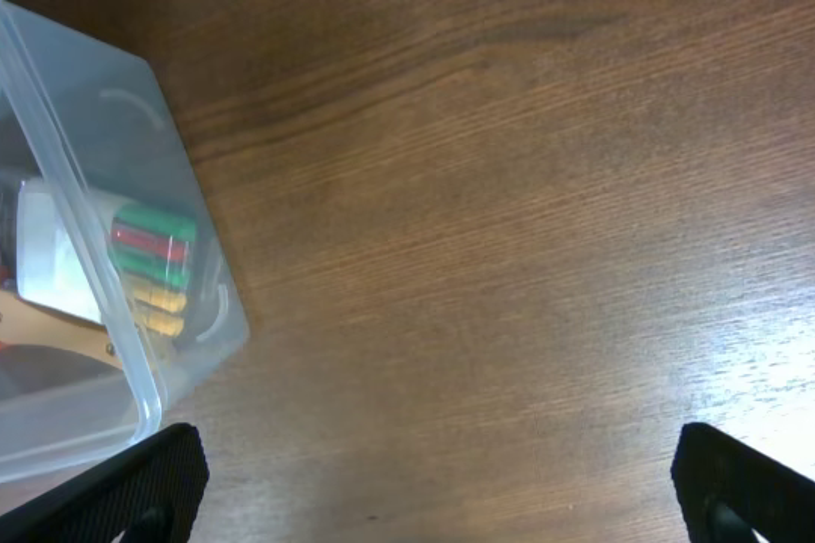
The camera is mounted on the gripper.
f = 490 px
Q1. Estimate the sideways and vertical offset of the container at <79, 201> from the gripper's line of sight. Report lengths in centimetres.
A1. left by 12.8cm, up by 2.1cm

Q2. Along the tool's pointing axis, how far past the tip is the container at <79, 201>, in centimetres?
A2. ~9.7cm

